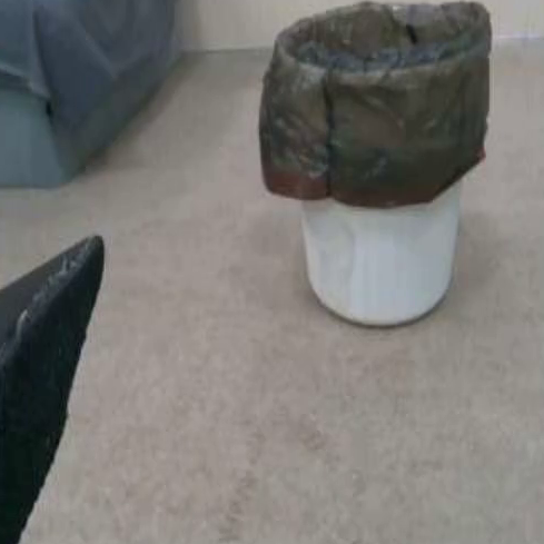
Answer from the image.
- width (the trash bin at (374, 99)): 23.8 centimeters.
